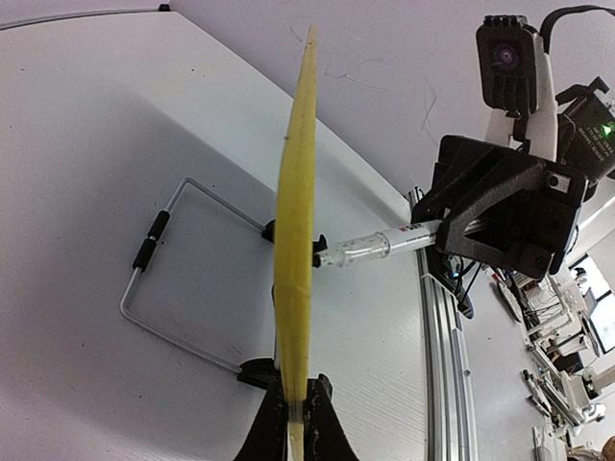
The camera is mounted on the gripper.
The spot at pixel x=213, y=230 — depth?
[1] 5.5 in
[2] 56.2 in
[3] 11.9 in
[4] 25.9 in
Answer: [3] 11.9 in
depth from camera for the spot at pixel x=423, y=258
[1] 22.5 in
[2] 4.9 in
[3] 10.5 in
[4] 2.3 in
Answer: [1] 22.5 in
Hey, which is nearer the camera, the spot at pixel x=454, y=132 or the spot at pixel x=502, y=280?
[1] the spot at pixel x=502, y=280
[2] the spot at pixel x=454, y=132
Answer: [2] the spot at pixel x=454, y=132
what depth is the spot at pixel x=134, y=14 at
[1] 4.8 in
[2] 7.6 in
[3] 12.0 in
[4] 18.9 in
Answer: [4] 18.9 in
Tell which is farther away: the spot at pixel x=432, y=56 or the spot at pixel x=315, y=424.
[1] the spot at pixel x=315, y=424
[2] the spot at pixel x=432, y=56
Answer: [2] the spot at pixel x=432, y=56
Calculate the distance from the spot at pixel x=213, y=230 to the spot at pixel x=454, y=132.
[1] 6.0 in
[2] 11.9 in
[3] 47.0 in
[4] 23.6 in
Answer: [4] 23.6 in
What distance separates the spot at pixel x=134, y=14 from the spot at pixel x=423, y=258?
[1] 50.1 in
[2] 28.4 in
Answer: [2] 28.4 in
